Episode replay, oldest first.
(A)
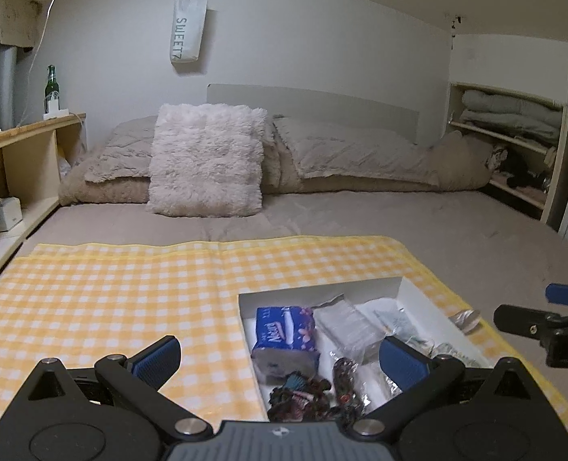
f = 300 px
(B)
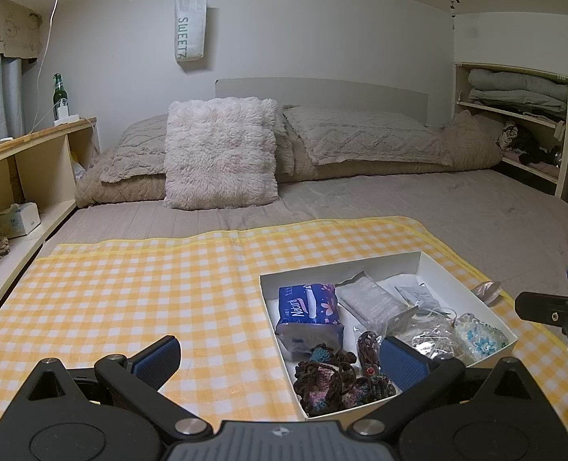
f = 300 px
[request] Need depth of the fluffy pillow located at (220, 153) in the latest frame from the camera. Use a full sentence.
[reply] The z-distance from the camera to the fluffy pillow located at (220, 153) in the latest frame is 866 mm.
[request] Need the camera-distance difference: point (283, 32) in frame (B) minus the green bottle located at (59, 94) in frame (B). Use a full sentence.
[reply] Along the optical axis, point (283, 32) in frame (B) is offset behind the green bottle located at (59, 94) in frame (B) by 233 mm.
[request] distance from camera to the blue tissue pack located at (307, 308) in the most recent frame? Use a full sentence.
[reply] The depth of the blue tissue pack located at (307, 308) in the most recent frame is 365 mm.
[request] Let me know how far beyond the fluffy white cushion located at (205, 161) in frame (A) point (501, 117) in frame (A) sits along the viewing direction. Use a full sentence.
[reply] The range offset of point (501, 117) in frame (A) beyond the fluffy white cushion located at (205, 161) in frame (A) is 372 mm.
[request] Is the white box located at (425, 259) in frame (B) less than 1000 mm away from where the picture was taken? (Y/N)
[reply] Y
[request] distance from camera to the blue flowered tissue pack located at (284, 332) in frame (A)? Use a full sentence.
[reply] Relative to the camera, the blue flowered tissue pack located at (284, 332) in frame (A) sits at a depth of 357 mm.
